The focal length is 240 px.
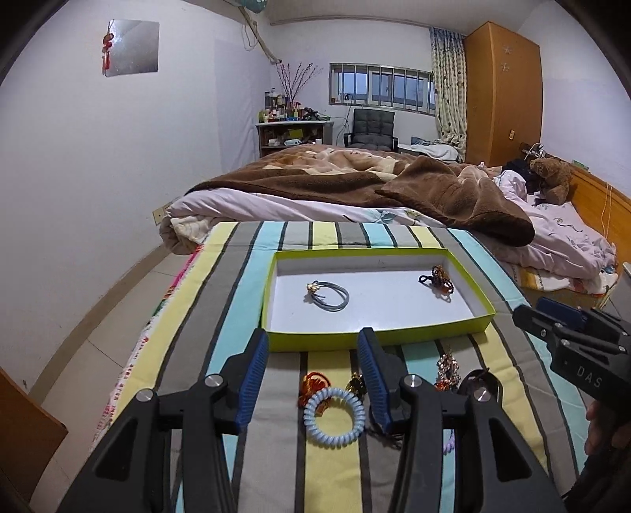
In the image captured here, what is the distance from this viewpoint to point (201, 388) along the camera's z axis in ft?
0.225

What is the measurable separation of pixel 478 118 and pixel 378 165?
1.587 meters

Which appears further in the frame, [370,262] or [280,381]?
[370,262]

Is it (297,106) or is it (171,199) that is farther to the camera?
(297,106)

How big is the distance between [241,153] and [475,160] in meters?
2.224

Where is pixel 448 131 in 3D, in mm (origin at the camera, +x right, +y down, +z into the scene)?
(1444, -1479, 1942)

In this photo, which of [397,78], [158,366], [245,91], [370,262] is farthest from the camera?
[397,78]

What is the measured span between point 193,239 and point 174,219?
4.21 inches

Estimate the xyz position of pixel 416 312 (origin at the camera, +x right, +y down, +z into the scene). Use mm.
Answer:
(134, 52, 286)

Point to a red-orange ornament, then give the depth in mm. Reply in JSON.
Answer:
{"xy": [314, 385], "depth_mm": 201}

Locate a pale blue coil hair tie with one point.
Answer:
(334, 416)

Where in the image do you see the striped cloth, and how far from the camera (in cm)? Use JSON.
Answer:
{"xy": [221, 300], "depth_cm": 30.8}

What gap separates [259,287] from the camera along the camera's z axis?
0.330 m

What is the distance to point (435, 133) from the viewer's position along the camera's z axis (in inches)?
82.75

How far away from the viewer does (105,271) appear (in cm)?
91.2

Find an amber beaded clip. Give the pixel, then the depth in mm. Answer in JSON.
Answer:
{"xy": [440, 278], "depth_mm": 310}

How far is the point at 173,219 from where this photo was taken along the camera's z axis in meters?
0.657

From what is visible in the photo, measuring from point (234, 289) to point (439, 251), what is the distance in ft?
1.048

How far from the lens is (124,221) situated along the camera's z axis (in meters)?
0.992

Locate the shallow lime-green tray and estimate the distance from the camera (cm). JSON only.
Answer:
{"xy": [483, 296], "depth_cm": 26.0}

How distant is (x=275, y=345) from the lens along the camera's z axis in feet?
0.779

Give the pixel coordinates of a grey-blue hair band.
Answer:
(329, 298)

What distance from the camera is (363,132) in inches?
88.46
